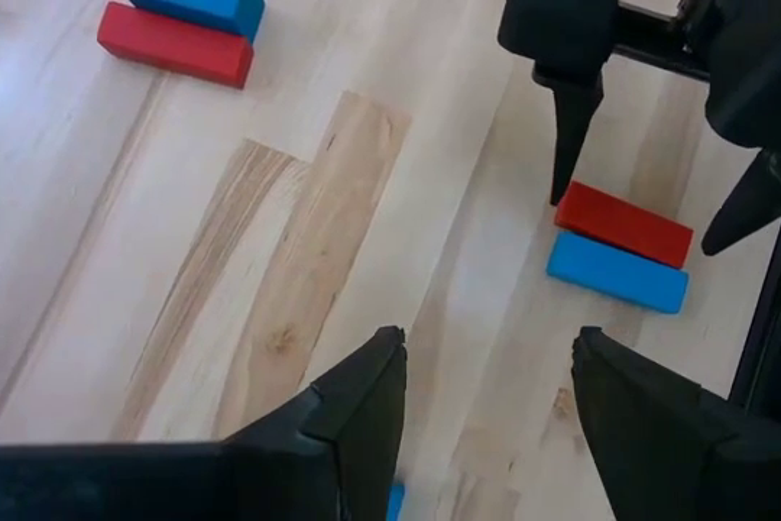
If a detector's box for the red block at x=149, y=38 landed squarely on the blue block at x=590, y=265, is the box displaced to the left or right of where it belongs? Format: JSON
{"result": "right"}
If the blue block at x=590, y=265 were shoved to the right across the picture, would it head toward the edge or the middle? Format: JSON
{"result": "the edge"}
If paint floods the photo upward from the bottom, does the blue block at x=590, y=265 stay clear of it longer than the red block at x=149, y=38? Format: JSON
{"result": "no"}
